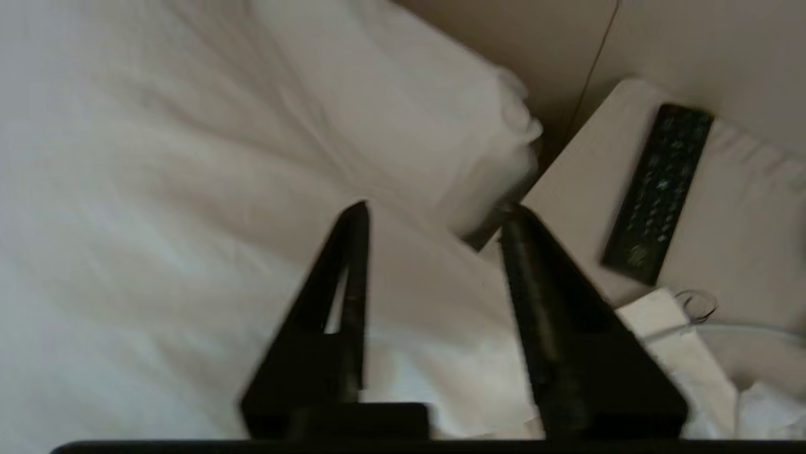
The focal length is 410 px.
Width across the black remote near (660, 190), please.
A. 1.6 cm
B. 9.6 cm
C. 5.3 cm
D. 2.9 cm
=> C
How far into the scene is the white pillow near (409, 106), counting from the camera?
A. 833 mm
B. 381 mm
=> B
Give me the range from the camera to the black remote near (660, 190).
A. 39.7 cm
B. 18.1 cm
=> A
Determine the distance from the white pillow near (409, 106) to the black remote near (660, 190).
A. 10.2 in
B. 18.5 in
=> A
